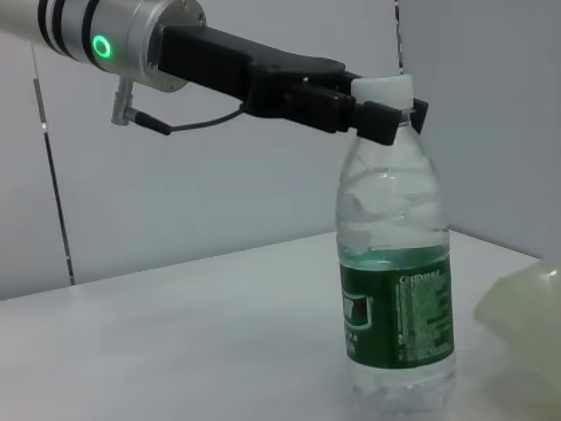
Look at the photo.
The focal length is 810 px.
How much distance lies between the point at (296, 113) and the point at (469, 408), point to point?
[A] 21.0 cm
[B] 30.8 cm
[C] 45.1 cm
A
100 cm: is the point at (99, 406) farther than that from the camera?
[A] No
[B] Yes
A
Let me check the distance from the point at (356, 228) to the point at (149, 221).
[A] 46.5 cm
[B] 95.6 cm
A
